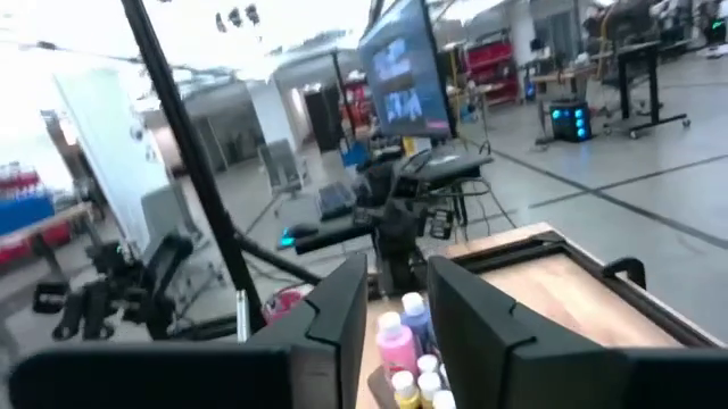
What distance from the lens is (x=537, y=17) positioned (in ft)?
17.24

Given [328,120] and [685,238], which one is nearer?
[685,238]

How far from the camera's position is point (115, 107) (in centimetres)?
376.8

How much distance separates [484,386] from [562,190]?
4.04 meters

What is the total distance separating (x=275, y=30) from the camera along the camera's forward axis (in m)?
4.96

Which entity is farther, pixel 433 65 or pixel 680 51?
pixel 680 51

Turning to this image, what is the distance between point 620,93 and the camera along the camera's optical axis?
15.557 ft

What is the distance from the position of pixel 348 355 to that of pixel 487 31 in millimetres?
6234

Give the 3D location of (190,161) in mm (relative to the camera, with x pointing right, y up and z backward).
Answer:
(-362, 92, -767)

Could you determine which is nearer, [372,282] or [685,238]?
[372,282]

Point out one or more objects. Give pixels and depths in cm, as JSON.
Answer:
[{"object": "bottles", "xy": [400, 341], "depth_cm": 48.5}]

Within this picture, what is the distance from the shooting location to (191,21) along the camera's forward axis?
190.94 inches

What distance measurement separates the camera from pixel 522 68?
553.0cm

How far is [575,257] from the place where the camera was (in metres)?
0.80

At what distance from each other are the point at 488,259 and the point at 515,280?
99 mm

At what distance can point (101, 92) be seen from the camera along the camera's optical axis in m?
3.67

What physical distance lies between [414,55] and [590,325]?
2.813 ft

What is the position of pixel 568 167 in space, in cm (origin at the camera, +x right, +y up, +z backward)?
(230.0, 43.4, -415.3)
